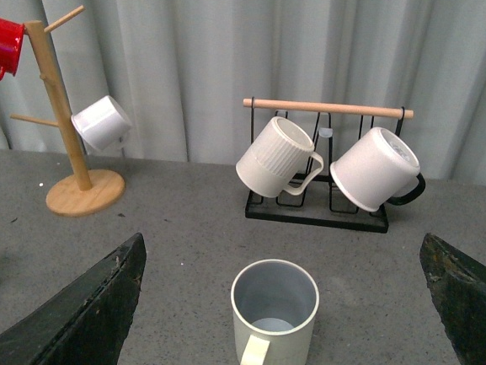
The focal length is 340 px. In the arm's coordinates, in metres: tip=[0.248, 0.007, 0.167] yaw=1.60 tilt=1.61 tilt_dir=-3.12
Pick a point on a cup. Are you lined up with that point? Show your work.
Cup: pixel (273, 315)
Spot straight below the gripper: below the picture
Gap right in the picture ≈ 0.012 m
Gap up in the picture ≈ 0.186 m
Picture right, in the arm's axes = (cos(yaw), sin(yaw)) = (cos(1.60), sin(1.60)) = (-0.029, 1.000)
Picture up, in the arm's axes = (-sin(yaw), cos(yaw)) = (-1.000, -0.029)
Move = gap right × picture right + gap up × picture up = 0.012 × (-0.029, 1.000) + 0.186 × (-1.000, -0.029) = (-0.186, 0.007) m
New position = tip + move = (0.248, 0.007) + (-0.186, 0.007) = (0.062, 0.014) m
Length of the move = √((-0.186)² + 0.007²) = 0.186 m
Lined up (within 0.02 m)? 0.186 ≥ 0.02, so no
